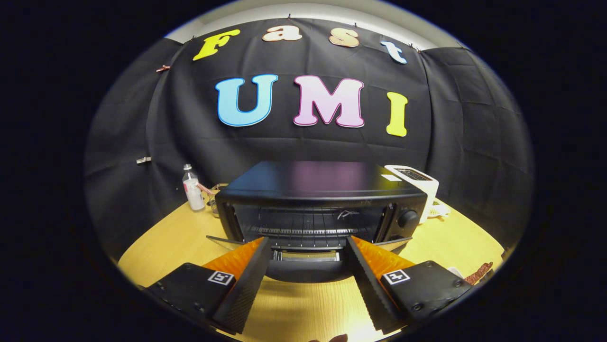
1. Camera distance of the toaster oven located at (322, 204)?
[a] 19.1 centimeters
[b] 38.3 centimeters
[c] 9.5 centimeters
a
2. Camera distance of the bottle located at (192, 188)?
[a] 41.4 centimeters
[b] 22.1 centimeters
a
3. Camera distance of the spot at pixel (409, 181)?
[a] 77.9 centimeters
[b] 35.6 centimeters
b
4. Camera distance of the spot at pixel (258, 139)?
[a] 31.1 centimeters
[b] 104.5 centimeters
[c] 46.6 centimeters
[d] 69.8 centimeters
d
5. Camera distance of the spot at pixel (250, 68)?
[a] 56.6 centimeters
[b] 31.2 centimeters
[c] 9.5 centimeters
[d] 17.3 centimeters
a
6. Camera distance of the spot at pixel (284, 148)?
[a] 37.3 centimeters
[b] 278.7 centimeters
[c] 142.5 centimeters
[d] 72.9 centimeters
d
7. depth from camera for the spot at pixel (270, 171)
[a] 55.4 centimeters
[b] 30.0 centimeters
b
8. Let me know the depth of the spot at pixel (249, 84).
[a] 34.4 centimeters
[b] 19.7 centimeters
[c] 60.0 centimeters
c
